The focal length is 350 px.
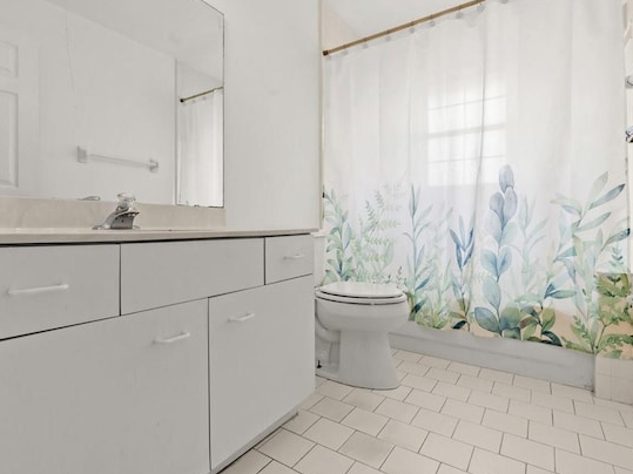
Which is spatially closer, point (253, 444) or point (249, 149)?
point (253, 444)

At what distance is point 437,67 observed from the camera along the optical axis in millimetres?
2063

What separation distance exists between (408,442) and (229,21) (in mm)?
2029

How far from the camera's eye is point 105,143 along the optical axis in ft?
4.04

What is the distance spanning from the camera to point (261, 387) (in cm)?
119

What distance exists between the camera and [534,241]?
1.84 metres

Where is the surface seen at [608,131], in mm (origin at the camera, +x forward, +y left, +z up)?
(1674, -1339, 483)

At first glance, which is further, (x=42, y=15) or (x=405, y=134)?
(x=405, y=134)

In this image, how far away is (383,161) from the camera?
225 centimetres

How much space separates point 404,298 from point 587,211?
3.11 ft

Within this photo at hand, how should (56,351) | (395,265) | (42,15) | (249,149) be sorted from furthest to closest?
(395,265), (249,149), (42,15), (56,351)

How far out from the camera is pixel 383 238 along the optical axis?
2253mm

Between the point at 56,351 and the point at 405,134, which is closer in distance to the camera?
the point at 56,351

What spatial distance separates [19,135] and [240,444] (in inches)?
45.7

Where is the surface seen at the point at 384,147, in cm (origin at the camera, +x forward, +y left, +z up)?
(225, -43, 57)

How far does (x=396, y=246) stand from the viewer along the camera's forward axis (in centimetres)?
221

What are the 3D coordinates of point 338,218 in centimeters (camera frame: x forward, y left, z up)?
(239, -15, 12)

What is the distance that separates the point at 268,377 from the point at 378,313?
69cm

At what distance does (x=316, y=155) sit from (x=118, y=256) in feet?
5.91

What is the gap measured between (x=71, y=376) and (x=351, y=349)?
136cm

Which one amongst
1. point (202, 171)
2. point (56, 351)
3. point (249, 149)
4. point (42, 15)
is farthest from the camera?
point (249, 149)

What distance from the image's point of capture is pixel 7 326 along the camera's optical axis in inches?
24.2

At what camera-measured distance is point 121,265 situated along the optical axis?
0.79 meters
